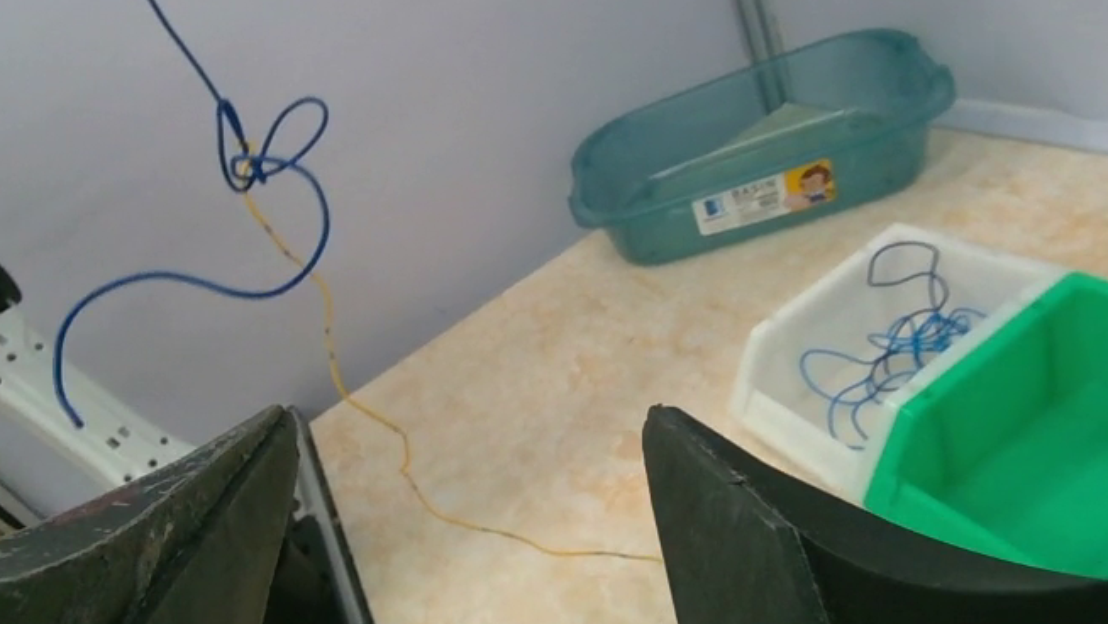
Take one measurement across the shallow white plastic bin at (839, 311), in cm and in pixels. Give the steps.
Physical size ≈ 18.5 cm
Edge pixels: (776, 449), (961, 242)
Size in the image = √((961 - 776)² + (449 - 242)²) = 278 px
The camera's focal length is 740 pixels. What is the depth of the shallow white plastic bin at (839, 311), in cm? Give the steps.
Depth = focal length × physical size / size in the image = 740 × 18.5 / 278 = 49.2 cm
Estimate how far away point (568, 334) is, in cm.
74.0
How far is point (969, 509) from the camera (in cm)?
42.2
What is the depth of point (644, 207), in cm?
71.0
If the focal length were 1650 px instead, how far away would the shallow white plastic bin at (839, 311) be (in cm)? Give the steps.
Depth = focal length × physical size / size in the image = 1650 × 18.5 / 278 = 109.8 cm
